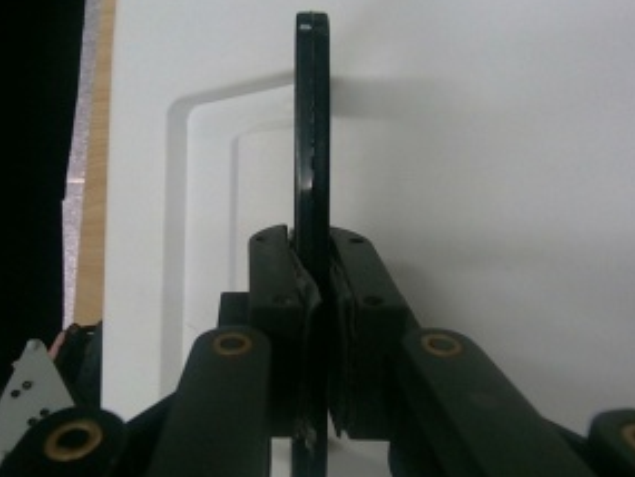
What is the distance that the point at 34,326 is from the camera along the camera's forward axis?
1061mm

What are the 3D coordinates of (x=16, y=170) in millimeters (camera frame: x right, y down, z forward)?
(-654, -148, 986)

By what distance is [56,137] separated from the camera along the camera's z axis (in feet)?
3.429

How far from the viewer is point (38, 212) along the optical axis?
1.040 meters

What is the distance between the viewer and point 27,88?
976mm

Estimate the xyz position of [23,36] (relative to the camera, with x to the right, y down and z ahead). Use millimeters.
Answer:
(-618, -426, 953)

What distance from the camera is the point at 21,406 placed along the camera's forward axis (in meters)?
0.245

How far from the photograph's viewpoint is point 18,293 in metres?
1.024

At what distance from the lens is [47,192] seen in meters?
1.051

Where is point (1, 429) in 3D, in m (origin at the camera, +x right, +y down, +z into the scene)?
(-0.166, 0.101, 0.237)

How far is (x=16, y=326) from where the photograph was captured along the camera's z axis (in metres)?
1.028

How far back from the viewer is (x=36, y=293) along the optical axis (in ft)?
3.475
